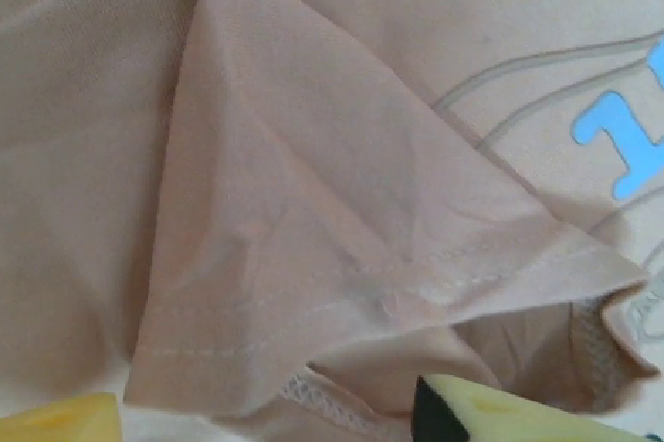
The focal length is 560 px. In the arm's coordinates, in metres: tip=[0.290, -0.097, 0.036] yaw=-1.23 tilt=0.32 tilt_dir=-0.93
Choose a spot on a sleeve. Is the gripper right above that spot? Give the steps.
Sleeve: pixel (294, 227)
Where the gripper would land: (252, 376)
Error right in the picture ≈ 0.011 m
Error up in the picture ≈ 0.025 m
Picture right, in the arm's axes = (cos(yaw), sin(yaw)) = (cos(-1.23), sin(-1.23)) = (0.334, -0.942)
Picture up, in the arm's axes = (-sin(yaw), cos(yaw)) = (0.942, 0.334)
Move = error right · picture right + error up · picture up = 0.011 · (0.334, -0.942) + 0.025 · (0.942, 0.334) = (0.027, -0.002) m
Target = tip + move = (0.290, -0.097) + (0.027, -0.002) = (0.317, -0.099) m
Distance to move = √(0.027² + (-0.002)²) = 0.027 m
Lined up (within 0.02 m)? 0.027 ≥ 0.02, so no
